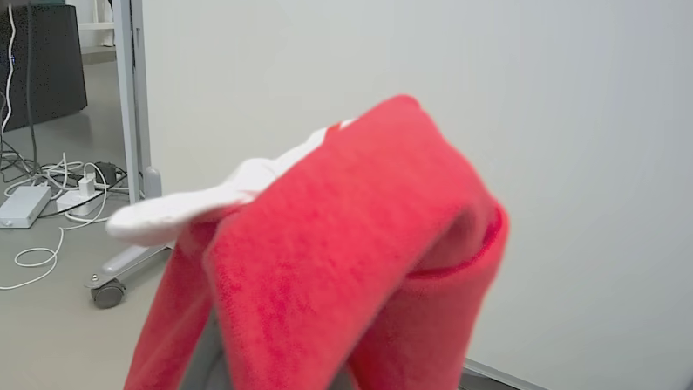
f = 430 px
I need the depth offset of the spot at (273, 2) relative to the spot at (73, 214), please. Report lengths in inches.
Approx. -17.0 in
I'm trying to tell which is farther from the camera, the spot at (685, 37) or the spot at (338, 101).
The spot at (338, 101)
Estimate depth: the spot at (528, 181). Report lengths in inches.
Approx. 23.7 in
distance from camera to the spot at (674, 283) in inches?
Approx. 22.9 in
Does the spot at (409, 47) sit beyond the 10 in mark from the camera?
Yes
